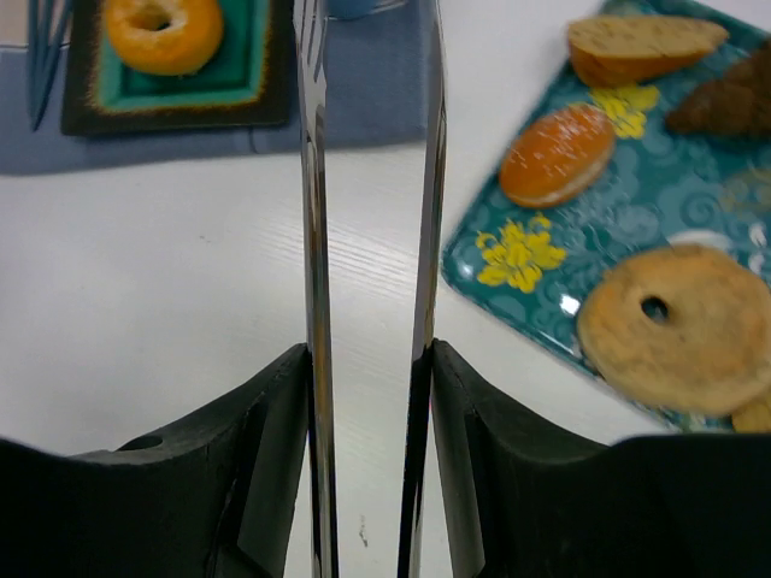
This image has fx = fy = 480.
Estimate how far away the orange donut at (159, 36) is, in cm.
38.7
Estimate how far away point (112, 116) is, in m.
0.40
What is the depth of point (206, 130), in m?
0.39
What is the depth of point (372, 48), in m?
0.38
